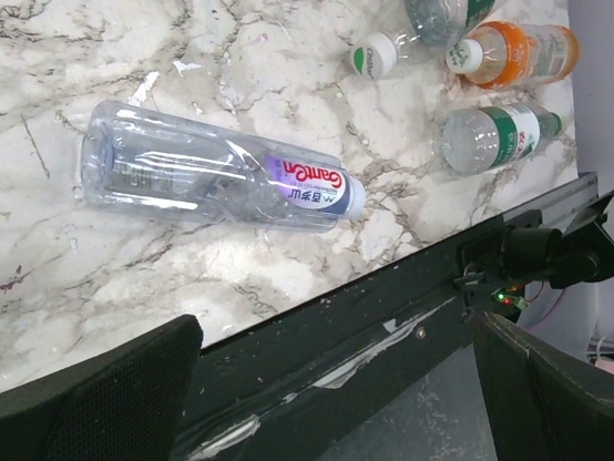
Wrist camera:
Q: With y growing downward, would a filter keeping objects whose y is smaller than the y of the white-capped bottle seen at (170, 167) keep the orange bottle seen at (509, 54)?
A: yes
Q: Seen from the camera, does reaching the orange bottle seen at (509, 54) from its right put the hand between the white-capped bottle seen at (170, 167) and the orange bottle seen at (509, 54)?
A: no
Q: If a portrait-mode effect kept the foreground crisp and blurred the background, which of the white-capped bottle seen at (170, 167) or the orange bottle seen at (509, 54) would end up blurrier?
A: the orange bottle
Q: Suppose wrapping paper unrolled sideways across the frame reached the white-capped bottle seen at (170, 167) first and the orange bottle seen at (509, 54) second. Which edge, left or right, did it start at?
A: left
